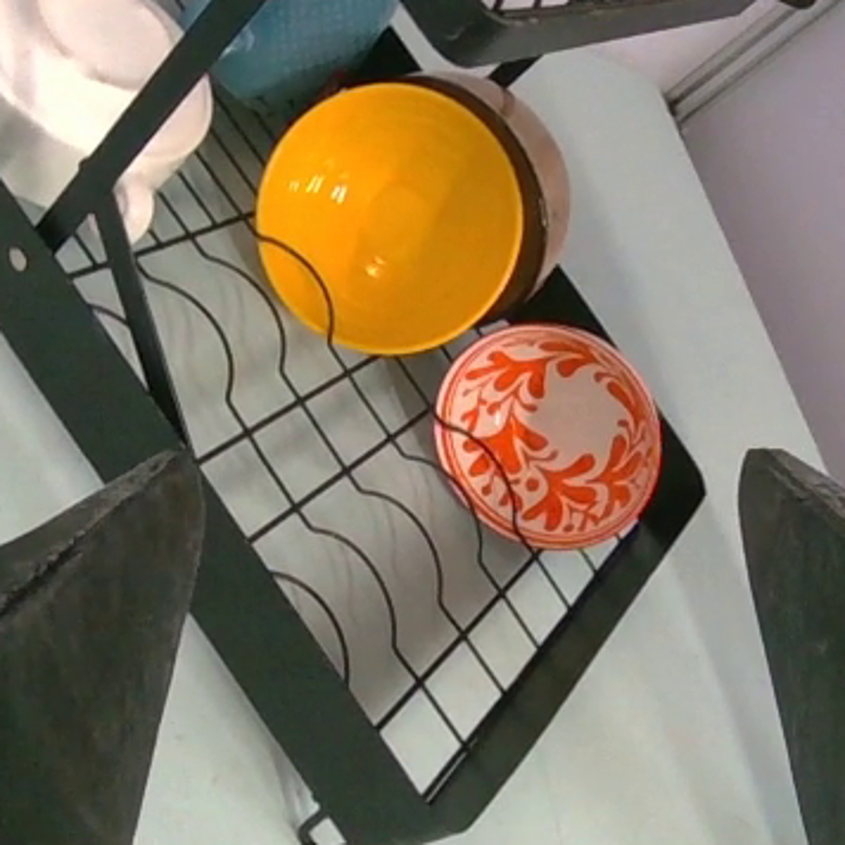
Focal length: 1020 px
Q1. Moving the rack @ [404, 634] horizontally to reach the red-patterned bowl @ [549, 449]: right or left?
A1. right

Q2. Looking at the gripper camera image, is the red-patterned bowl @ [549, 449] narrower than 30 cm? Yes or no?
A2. yes

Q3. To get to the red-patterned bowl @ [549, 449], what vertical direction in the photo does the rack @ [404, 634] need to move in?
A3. up

